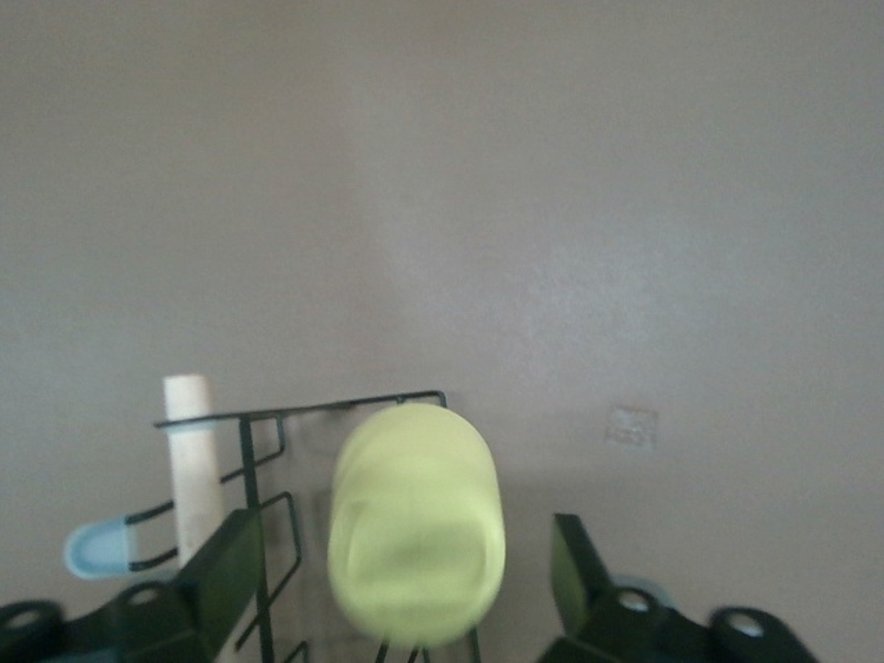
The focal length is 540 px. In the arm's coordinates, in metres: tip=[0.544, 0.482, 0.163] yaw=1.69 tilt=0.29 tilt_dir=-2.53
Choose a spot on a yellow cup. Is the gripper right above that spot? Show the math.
Yellow cup: at (416, 525)
Going straight down, the gripper lands at: (410, 527)
Gap right in the image: about 0.001 m
Gap up in the image: about 0.001 m
Image right, in the arm's axes = (cos(yaw), sin(yaw)) = (cos(1.69), sin(1.69)) = (-0.119, 0.993)
Image up, in the arm's axes = (-sin(yaw), cos(yaw)) = (-0.993, -0.119)
Move = gap right * image right + gap up * image up = 0.001 * (-0.119, 0.993) + 0.001 * (-0.993, -0.119) = (-0.001, 0.001) m
New position = tip + move = (0.544, 0.482) + (-0.001, 0.001) = (0.543, 0.483) m
Distance to move = sqrt((-0.001)^2 + 0.001^2) = 0.001 m
Lined up (within 0.02 m)? 0.001 < 0.02, so yes
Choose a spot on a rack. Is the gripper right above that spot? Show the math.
Rack: at (264, 457)
Going straight down, the gripper lands at: (410, 527)
Gap right in the image: about -0.130 m
Gap up in the image: about 0.007 m
Image right, in the arm's axes = (cos(yaw), sin(yaw)) = (cos(1.69), sin(1.69)) = (-0.119, 0.993)
Image up, in the arm's axes = (-sin(yaw), cos(yaw)) = (-0.993, -0.119)
Move = gap right * image right + gap up * image up = -0.130 * (-0.119, 0.993) + 0.007 * (-0.993, -0.119) = (0.009, -0.130) m
New position = tip + move = (0.544, 0.482) + (0.009, -0.130) = (0.553, 0.352) m
Distance to move = sqrt(0.009^2 + (-0.130)^2) = 0.130 m
Lined up (within 0.02 m)? 0.130 >= 0.02, so no
